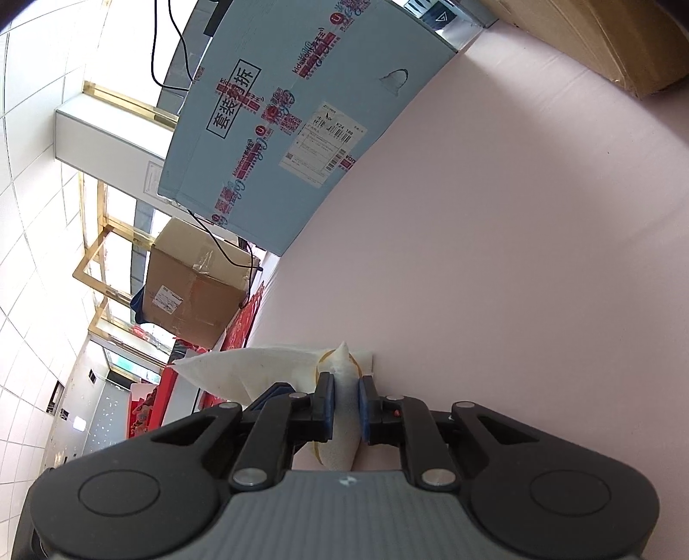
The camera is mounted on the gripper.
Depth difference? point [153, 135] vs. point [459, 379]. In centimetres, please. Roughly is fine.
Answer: 166 centimeters.
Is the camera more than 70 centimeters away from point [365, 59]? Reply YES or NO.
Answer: NO.
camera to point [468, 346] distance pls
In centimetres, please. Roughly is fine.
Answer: 13 centimeters.
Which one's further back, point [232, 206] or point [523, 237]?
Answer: Point [232, 206].
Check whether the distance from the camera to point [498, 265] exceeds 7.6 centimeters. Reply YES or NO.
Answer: YES.
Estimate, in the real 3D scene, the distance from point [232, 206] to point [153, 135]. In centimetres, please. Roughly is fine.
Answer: 203 centimeters.
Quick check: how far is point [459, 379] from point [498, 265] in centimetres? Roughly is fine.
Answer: 5 centimeters.
